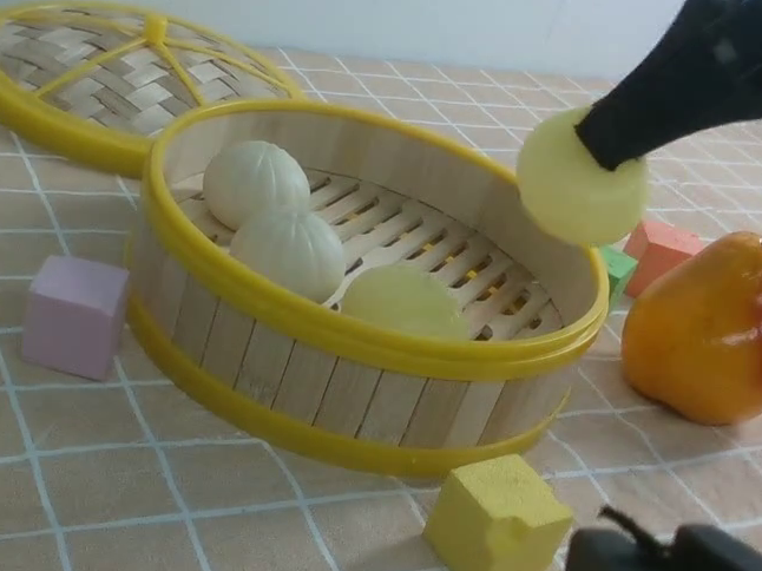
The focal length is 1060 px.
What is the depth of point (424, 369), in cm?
40.8
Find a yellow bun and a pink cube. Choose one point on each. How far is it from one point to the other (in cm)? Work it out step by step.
Yellow bun: at (585, 201), depth ≈ 45.0 cm
Pink cube: at (76, 295), depth ≈ 42.2 cm
Offset in the image plane ≈ 21.5 cm
Depth offset = 45.0 - 42.2 = 2.8 cm
Distance = √(offset in the image plane² + depth offset²) = √(21.5² + 2.8²) = 21.7 cm
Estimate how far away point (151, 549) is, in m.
0.37
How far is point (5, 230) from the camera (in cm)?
51.4
